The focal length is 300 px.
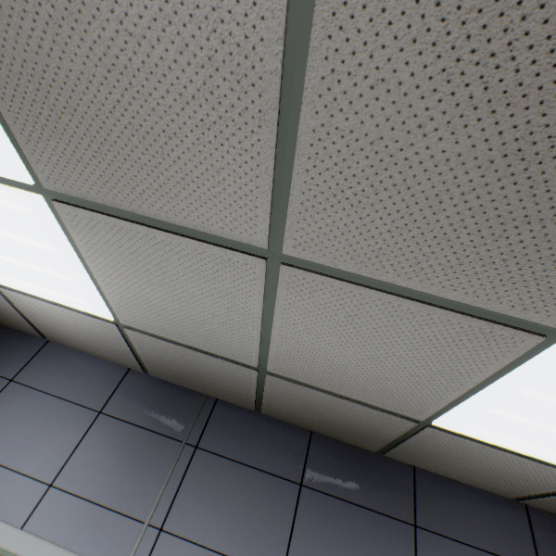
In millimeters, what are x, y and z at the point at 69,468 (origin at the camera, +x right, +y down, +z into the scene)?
(-1447, 1325, 2113)

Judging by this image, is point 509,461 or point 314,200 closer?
point 314,200

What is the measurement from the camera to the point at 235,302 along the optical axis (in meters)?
1.39

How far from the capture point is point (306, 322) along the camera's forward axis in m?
1.34

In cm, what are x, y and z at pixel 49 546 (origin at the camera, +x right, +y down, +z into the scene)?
(-138, 162, 184)

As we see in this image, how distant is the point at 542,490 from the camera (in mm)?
1922

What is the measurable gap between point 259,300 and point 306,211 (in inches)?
21.2

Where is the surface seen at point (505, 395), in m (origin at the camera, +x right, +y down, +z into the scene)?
(1.00, 0.51, 1.30)

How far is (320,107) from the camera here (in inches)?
27.3

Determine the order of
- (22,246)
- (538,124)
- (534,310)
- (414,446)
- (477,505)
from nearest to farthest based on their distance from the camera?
(538,124), (534,310), (22,246), (414,446), (477,505)

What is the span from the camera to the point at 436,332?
1.14 m

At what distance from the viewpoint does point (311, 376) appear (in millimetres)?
1714

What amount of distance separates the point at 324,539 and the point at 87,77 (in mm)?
2676

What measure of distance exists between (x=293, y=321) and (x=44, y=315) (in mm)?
2056

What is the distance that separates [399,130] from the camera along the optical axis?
2.23ft

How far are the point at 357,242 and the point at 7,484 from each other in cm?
276

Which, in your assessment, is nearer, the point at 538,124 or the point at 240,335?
the point at 538,124

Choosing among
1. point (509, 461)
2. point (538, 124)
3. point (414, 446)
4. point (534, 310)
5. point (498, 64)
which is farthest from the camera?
point (414, 446)

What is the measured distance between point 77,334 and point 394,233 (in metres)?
2.51

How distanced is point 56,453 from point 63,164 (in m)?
2.14

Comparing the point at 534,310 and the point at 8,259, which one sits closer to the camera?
the point at 534,310

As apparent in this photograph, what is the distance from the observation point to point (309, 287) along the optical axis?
1166 mm

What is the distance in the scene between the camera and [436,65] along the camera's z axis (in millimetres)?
578
